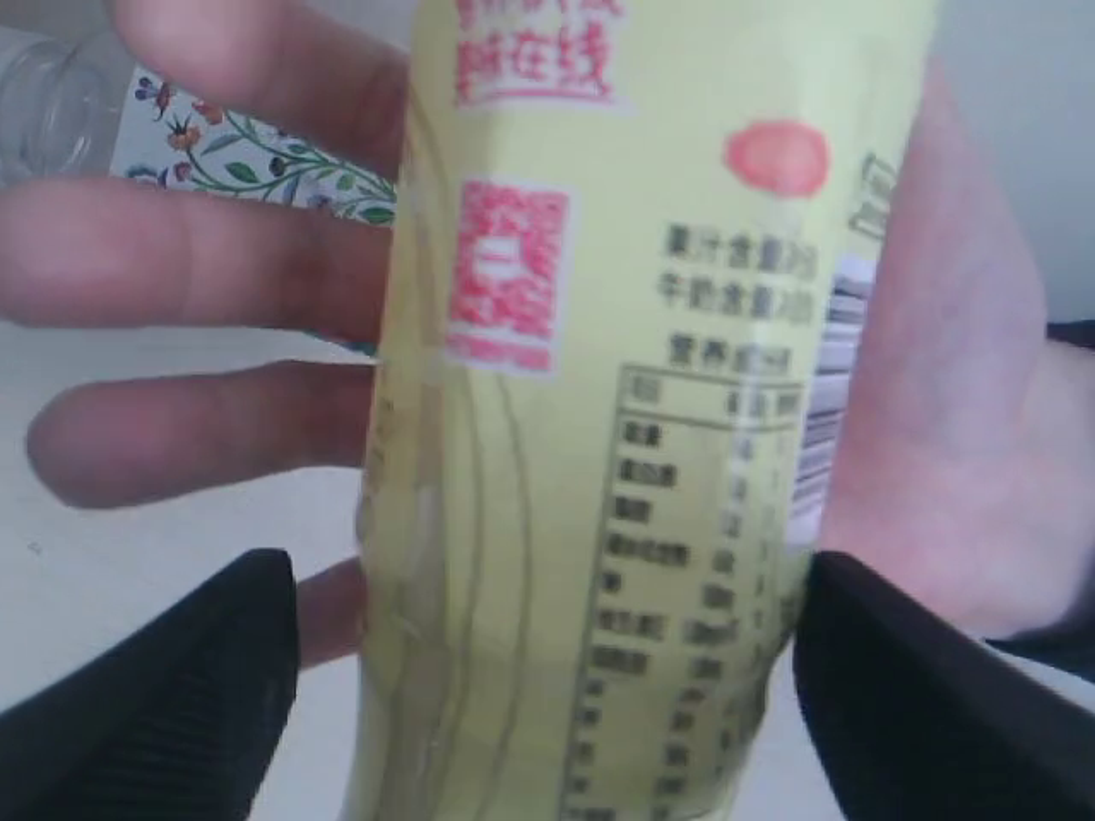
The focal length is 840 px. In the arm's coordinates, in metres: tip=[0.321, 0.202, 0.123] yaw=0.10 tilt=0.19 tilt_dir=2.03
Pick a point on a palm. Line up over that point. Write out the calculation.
Palm: at (933, 443)
Going straight down, the gripper lands at: (555, 613)
Gap right in the image ≈ 0.058 m
Gap up in the image ≈ 0.021 m
Image right, in the arm's axes = (cos(yaw), sin(yaw)) = (cos(0.10), sin(0.10)) = (0.995, 0.100)
Image up, in the arm's axes = (-sin(yaw), cos(yaw)) = (-0.100, 0.995)
Move = gap right * image right + gap up * image up = 0.058 * (0.995, 0.100) + 0.021 * (-0.100, 0.995) = (0.056, 0.027) m
Goal = tip + move = (0.321, 0.202) + (0.056, 0.027) = (0.377, 0.229) m
Length of the move = sqrt(0.056^2 + 0.027^2) = 0.062 m
Lined up to begin with (within 0.02 m)? 0.062 >= 0.02, so no
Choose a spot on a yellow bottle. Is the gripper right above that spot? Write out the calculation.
Yellow bottle: at (644, 180)
Going straight down, the gripper lands at: (555, 613)
Gap right in the image ≈ 0.008 m
Gap up in the image ≈ 0.059 m
Image right, in the arm's axes = (cos(yaw), sin(yaw)) = (cos(0.10), sin(0.10)) = (0.995, 0.100)
Image up, in the arm's axes = (-sin(yaw), cos(yaw)) = (-0.100, 0.995)
Move = gap right * image right + gap up * image up = 0.008 * (0.995, 0.100) + 0.059 * (-0.100, 0.995) = (0.002, 0.060) m
Goal = tip + move = (0.321, 0.202) + (0.002, 0.060) = (0.323, 0.262) m
Length of the move = sqrt(0.002^2 + 0.060^2) = 0.060 m
Lined up (within 0.02 m)? 0.060 >= 0.02, so no
